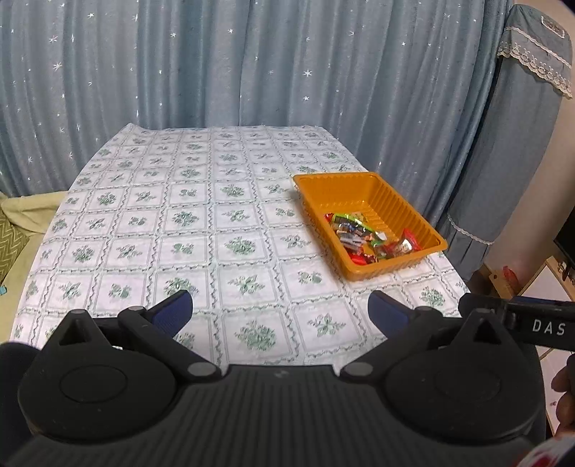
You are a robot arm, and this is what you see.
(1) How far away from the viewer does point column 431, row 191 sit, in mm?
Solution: 1377 millimetres
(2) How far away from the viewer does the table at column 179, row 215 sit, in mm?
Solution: 507 millimetres
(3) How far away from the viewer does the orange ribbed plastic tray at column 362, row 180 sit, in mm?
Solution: 587 millimetres
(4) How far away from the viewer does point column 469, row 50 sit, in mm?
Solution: 839 millimetres
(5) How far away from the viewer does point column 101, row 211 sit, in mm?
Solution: 491 millimetres
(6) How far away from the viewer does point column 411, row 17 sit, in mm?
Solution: 738 millimetres
